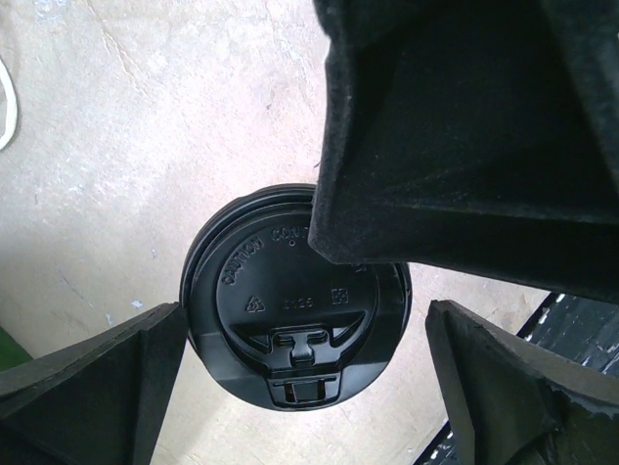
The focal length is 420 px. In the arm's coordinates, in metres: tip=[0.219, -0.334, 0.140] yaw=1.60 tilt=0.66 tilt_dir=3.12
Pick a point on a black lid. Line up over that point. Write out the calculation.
Black lid: at (298, 317)
Where the gripper would land: (308, 305)
Gap right in the image ≈ -0.003 m
Gap up in the image ≈ -0.005 m
Image right, in the arm's axes = (cos(yaw), sin(yaw)) = (cos(1.60), sin(1.60)) = (-0.029, 1.000)
Image up, in the arm's axes = (-sin(yaw), cos(yaw)) = (-1.000, -0.029)
Move = gap right * image right + gap up * image up = -0.003 * (-0.029, 1.000) + (-0.005) * (-1.000, -0.029) = (0.005, -0.003) m
Goal = tip + move = (0.219, -0.334) + (0.005, -0.003) = (0.224, -0.337) m
Length of the move = sqrt(0.005^2 + (-0.003)^2) = 0.006 m
Already lined up (within 0.02 m)? 0.006 < 0.02, so yes
